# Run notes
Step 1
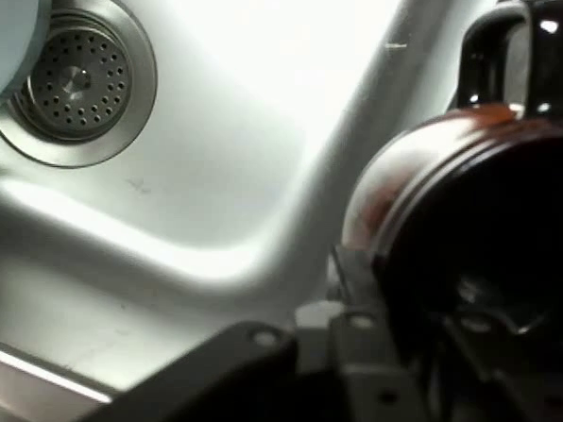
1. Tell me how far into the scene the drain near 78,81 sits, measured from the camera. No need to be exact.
~17 in
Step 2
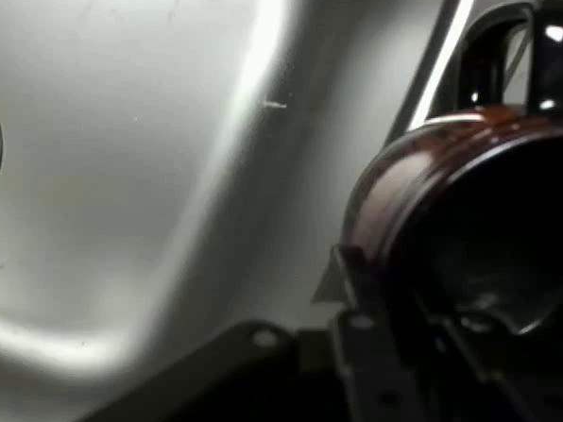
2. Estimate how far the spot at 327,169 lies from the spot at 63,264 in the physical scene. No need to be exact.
~6 in
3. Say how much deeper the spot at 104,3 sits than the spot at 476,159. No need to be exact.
~8 in
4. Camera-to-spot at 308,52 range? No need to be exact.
~15 in
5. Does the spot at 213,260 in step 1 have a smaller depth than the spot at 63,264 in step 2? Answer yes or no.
no
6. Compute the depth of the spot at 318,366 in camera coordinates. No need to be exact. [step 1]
~5 in
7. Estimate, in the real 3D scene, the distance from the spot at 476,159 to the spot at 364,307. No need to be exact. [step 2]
~2 in
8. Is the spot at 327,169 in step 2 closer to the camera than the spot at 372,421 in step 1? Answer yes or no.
no
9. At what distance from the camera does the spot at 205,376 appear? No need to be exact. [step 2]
~4 in
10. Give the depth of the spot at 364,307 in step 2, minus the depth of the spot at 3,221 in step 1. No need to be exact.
-12 in
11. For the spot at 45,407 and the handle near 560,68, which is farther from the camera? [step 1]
the spot at 45,407
